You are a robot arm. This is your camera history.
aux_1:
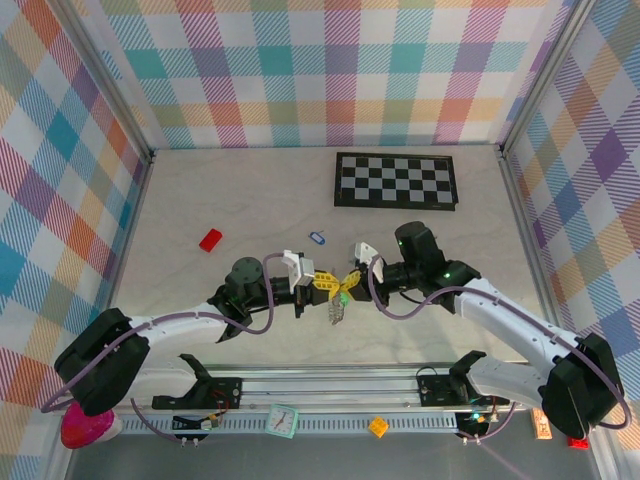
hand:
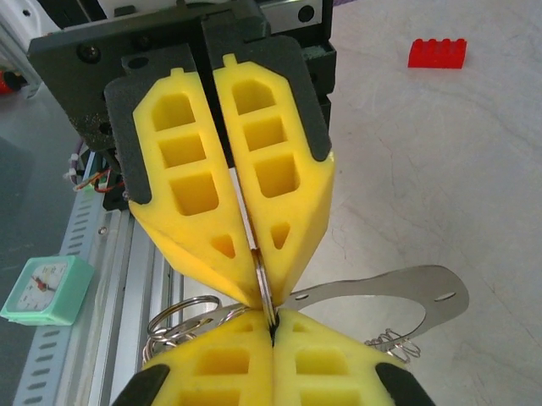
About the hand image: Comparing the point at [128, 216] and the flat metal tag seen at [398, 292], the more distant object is the point at [128, 216].
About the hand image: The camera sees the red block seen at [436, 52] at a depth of 16.2 inches.
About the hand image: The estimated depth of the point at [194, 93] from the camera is 3.7 inches.
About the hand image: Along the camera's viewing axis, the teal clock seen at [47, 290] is 12.3 inches out.
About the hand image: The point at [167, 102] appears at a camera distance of 3.7 inches.
